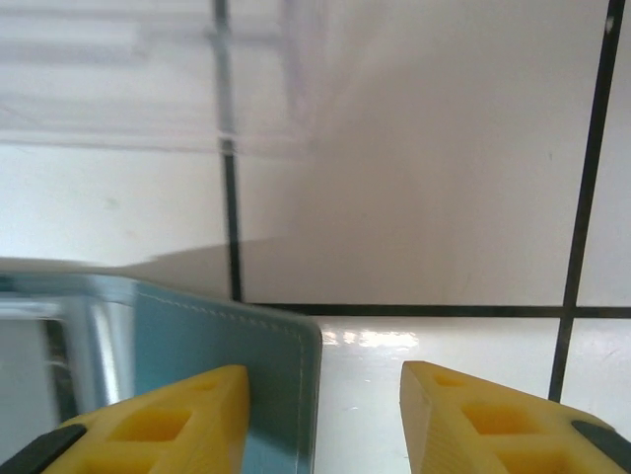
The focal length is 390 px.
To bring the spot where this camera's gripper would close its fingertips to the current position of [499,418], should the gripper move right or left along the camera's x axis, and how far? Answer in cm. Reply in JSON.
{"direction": "right", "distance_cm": 3.2}

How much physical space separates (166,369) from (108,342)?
2.5 cm

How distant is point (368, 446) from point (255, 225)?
83mm

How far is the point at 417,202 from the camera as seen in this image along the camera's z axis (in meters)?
0.110

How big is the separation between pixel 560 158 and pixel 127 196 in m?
0.122

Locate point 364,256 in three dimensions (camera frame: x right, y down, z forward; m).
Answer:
(0.014, 0.004, 0.114)

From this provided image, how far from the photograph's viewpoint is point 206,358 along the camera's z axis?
0.103m

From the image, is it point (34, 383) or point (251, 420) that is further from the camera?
point (34, 383)

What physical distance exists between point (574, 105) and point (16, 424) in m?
0.190

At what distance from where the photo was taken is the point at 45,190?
114 millimetres

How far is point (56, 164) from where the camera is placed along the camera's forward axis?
0.368 ft

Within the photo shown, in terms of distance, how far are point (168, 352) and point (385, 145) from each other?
8.3 centimetres

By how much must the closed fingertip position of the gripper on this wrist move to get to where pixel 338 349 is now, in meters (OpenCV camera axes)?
(0.005, -0.001, 0.029)

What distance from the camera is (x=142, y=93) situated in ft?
0.344

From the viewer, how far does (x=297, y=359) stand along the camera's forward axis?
9.3 cm

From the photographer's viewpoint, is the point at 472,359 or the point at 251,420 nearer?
the point at 251,420

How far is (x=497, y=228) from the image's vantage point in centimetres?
11.1

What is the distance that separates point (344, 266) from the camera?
11.5cm

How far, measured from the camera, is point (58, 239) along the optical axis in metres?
0.117

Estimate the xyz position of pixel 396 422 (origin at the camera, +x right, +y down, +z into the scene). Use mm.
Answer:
(27, 59, 127)

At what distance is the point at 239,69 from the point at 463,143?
6.3 cm

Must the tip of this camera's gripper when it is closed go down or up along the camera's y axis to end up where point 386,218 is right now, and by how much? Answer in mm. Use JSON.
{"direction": "up", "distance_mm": 41}

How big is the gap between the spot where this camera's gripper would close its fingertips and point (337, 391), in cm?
3.6

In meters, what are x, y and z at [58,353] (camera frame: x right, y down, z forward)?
(-0.079, 0.034, 0.118)
